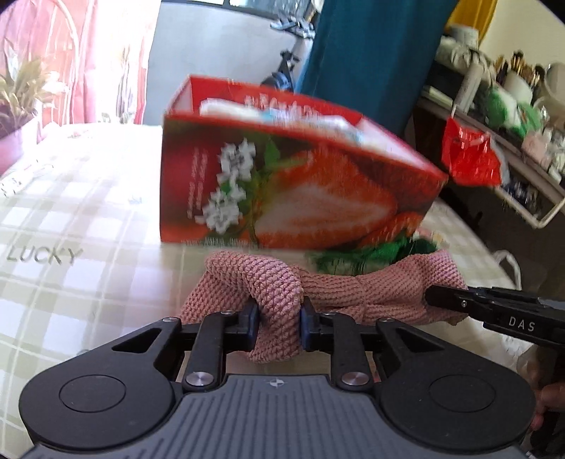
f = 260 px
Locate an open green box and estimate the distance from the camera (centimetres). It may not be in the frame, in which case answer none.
none
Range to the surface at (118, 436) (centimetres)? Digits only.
3.5
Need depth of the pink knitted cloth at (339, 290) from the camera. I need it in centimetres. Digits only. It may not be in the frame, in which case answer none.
16.2
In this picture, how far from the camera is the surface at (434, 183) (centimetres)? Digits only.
26.0
